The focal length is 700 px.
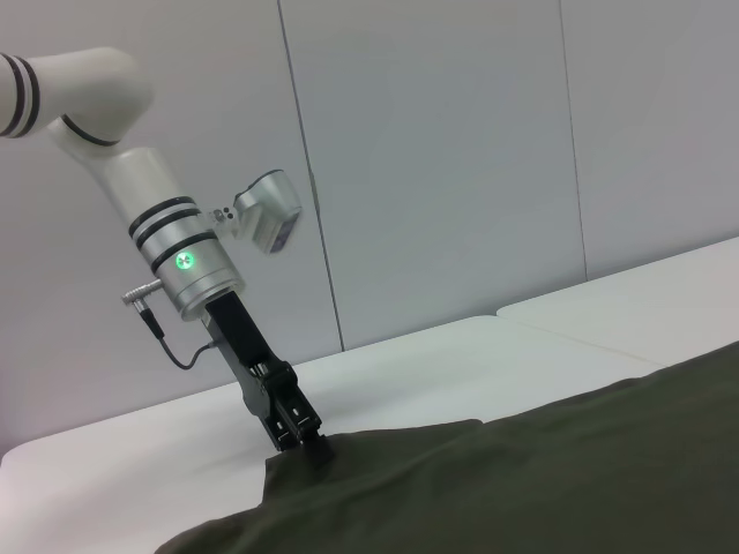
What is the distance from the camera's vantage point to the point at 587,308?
34.87 inches

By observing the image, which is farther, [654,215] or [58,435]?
[654,215]

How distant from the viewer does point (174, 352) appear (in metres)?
0.807

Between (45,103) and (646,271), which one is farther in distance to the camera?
(646,271)

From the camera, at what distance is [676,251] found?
1088 mm

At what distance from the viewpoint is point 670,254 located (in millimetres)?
1085

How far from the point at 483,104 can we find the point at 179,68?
388 mm

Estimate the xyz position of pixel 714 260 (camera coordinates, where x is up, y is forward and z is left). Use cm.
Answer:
(2.7, 101.2, -48.5)

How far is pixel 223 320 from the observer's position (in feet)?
1.817

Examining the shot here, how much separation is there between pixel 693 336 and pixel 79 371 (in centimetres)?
65.3

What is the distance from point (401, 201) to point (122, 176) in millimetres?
418

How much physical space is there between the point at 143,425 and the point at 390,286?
34.2cm

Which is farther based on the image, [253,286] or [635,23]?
[635,23]

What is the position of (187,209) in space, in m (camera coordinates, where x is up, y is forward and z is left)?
(0.055, 0.557, 0.149)

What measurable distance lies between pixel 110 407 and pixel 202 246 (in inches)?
13.12

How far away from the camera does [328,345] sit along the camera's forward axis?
34.67 inches

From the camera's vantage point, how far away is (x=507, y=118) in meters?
0.939

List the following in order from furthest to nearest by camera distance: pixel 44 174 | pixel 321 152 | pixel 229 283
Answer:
pixel 321 152 > pixel 44 174 > pixel 229 283

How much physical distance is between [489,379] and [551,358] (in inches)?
3.05

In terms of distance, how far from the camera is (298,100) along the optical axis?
2.688 feet

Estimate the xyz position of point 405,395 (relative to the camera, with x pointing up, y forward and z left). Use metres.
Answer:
(-0.117, 0.700, -0.030)

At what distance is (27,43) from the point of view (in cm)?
69.6

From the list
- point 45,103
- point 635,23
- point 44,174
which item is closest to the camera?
point 45,103
